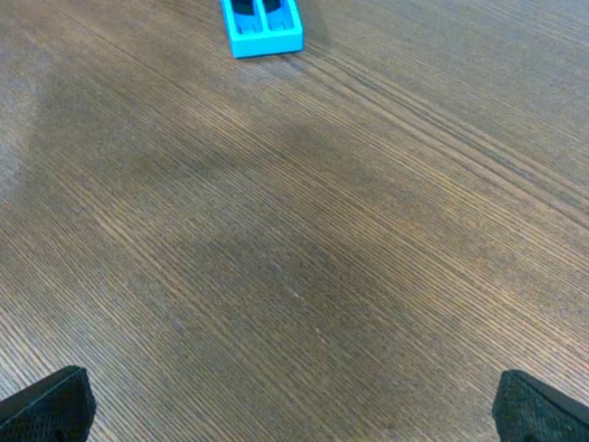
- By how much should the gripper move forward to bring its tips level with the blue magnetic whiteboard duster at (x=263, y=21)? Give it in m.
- 0.272 m
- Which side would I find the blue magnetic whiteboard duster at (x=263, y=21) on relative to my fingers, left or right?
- Left
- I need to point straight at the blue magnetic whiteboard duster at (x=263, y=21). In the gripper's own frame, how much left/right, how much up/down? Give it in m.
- Left by 0.025 m; up by 0.084 m
